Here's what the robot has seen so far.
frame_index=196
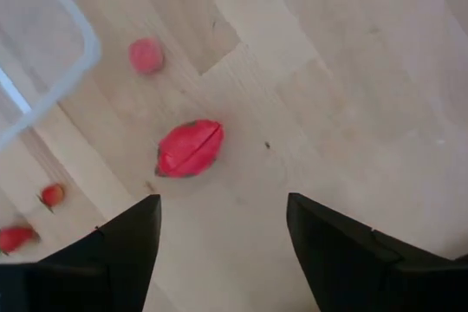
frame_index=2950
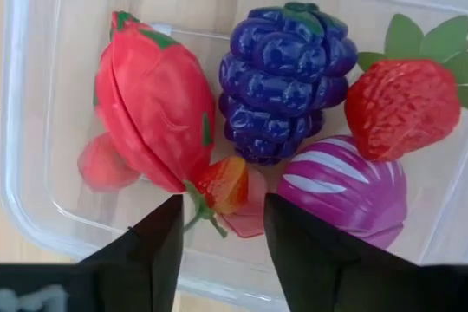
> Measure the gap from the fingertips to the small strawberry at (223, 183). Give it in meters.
The gap is 0.009m.
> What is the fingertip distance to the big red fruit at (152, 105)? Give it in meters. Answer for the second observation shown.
The gap is 0.047m.
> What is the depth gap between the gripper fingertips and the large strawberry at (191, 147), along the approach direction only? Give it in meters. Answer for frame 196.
0.134m or so.
